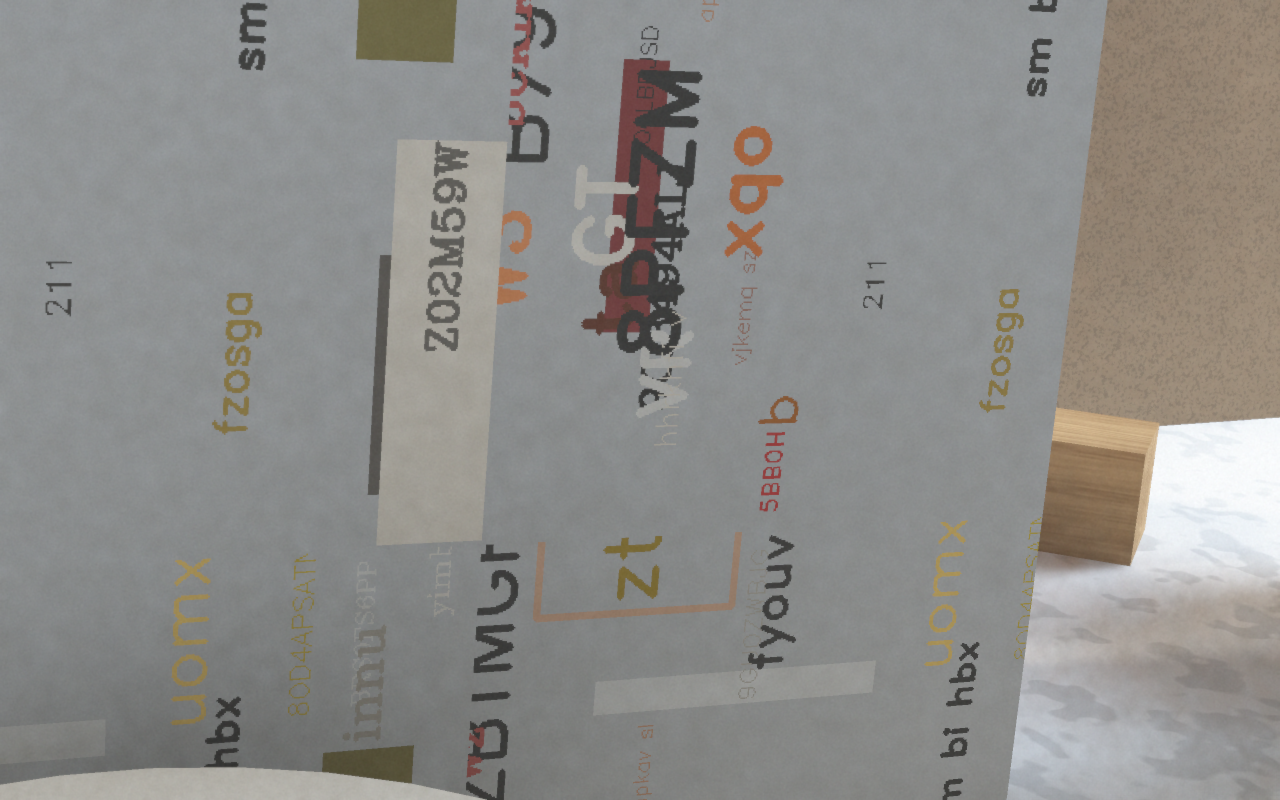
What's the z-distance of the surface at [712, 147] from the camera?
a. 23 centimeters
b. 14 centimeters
a
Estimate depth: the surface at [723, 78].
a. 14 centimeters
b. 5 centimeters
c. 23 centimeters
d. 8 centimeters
c
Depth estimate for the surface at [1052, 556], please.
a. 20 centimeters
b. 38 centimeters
b
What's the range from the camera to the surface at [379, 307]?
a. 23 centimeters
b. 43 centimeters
a
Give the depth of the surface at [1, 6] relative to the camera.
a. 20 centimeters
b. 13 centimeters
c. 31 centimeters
a
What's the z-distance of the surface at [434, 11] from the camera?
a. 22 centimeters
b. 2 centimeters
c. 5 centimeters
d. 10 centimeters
a
